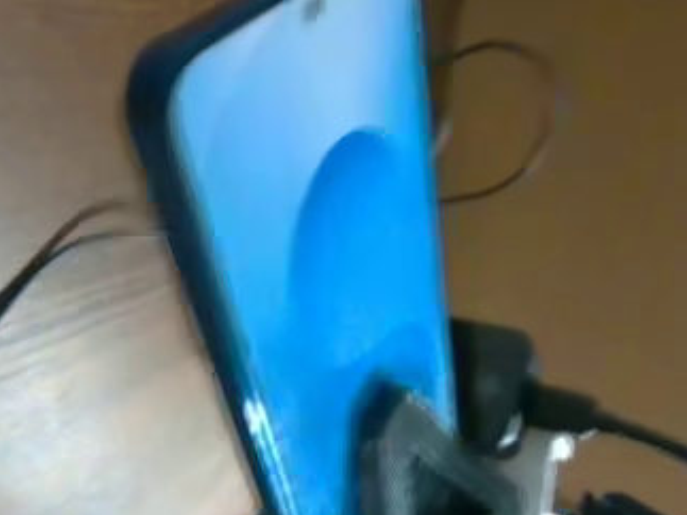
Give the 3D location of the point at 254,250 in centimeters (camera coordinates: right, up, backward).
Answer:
(-1.4, 0.1, -10.3)

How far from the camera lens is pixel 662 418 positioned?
840 millimetres

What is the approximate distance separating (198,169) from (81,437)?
362mm

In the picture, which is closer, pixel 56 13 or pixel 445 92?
pixel 56 13

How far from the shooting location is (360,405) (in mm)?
146

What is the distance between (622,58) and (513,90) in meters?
0.118

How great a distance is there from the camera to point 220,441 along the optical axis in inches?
22.42

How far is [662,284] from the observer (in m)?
0.803

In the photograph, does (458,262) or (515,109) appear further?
(458,262)

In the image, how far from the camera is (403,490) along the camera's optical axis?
156 millimetres

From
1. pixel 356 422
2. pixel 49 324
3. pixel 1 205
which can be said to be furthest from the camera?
pixel 49 324

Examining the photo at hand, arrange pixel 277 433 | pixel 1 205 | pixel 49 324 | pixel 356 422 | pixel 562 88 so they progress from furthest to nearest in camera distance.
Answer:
pixel 562 88 → pixel 49 324 → pixel 1 205 → pixel 356 422 → pixel 277 433

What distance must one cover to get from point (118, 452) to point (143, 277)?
0.398ft

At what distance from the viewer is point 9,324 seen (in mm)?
328

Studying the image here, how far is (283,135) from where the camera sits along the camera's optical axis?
10.5 cm

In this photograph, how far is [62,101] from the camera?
324 mm

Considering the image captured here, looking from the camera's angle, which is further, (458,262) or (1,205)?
(458,262)

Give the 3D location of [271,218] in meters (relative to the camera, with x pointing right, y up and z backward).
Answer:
(-0.011, 0.006, -0.106)

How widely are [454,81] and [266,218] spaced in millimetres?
797

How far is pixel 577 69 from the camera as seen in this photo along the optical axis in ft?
2.602

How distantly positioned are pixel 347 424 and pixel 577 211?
741mm

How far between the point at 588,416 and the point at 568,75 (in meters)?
0.634

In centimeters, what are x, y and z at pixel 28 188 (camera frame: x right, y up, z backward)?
(-15.1, 3.3, -31.9)
